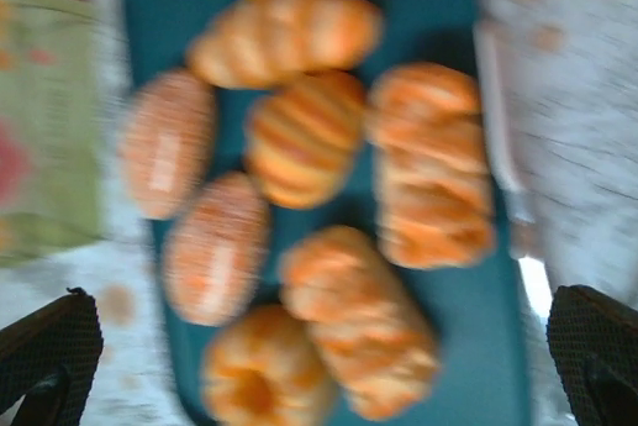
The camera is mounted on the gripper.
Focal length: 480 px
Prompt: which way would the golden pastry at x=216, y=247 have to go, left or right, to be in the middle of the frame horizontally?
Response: right

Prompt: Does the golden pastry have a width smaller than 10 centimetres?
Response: yes

